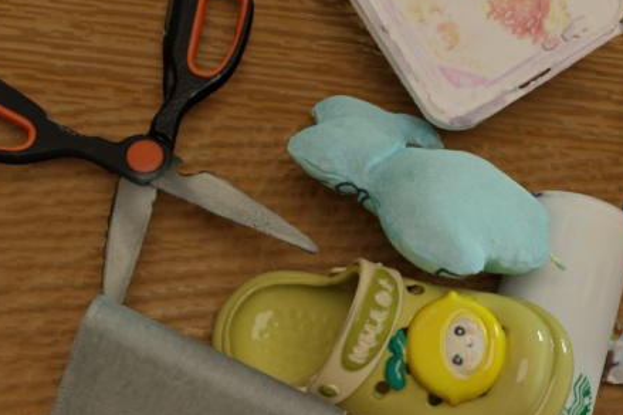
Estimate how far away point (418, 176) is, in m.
0.646
